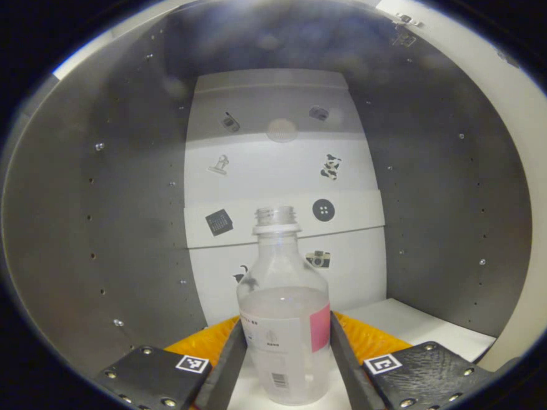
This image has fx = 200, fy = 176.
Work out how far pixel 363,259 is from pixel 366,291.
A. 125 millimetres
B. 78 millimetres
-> B
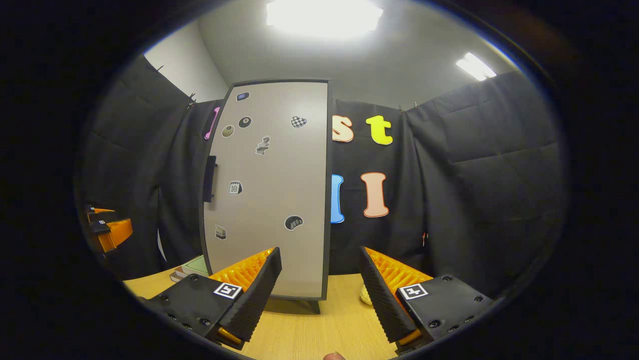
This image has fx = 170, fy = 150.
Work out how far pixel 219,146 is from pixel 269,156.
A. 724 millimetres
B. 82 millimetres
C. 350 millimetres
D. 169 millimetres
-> D
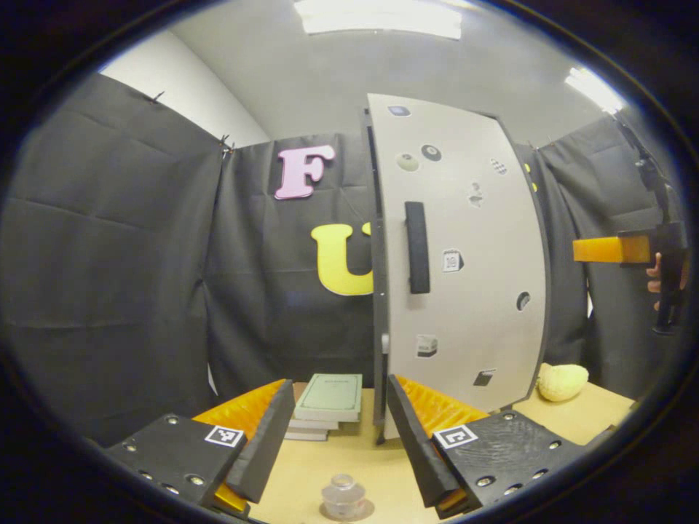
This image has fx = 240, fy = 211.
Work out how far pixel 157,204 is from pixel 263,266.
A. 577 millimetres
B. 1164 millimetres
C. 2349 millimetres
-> A
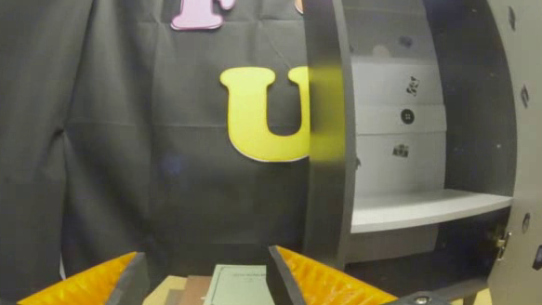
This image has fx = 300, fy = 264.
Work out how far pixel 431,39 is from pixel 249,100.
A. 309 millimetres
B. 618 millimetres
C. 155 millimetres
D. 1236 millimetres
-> B
